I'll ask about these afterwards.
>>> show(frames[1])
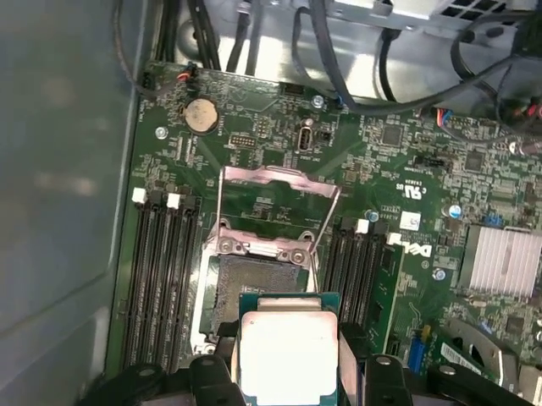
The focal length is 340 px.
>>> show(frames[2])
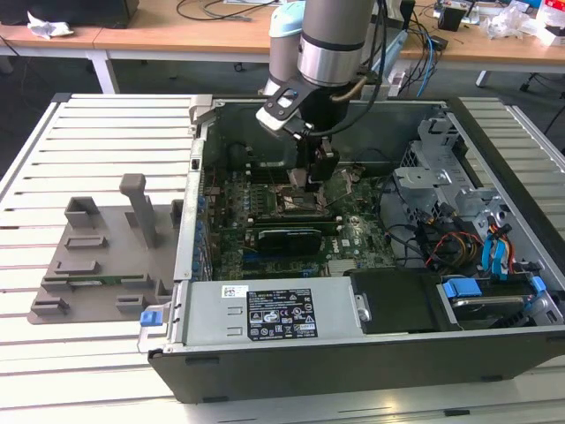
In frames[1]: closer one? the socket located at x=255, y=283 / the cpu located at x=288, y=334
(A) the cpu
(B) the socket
A
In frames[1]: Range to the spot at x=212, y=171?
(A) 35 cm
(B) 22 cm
B
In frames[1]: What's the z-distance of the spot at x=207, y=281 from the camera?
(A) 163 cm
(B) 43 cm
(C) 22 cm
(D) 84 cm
C
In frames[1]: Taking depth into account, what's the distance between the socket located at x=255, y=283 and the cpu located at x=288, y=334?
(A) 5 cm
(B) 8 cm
B
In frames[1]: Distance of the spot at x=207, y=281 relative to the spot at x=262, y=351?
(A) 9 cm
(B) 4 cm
A
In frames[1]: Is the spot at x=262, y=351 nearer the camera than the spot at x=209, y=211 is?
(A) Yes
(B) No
A
